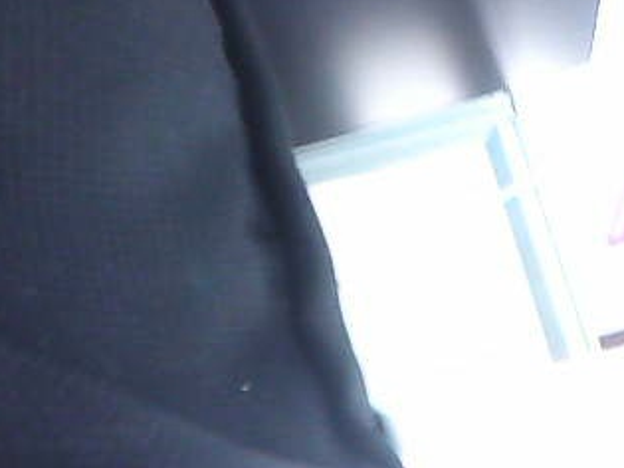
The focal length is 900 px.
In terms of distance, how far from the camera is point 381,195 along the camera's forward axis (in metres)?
0.89

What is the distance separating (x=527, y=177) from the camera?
0.85 meters

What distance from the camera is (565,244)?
831mm

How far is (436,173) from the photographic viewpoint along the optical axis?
0.89 meters

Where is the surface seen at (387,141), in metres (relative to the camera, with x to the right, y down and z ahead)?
(0.075, -0.093, 0.903)

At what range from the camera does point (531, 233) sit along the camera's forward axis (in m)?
0.83

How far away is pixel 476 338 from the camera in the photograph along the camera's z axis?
71.0 centimetres

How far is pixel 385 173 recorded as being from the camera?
89.8cm

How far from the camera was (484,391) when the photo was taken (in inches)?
27.28

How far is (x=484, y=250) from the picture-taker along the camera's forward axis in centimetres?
84.7
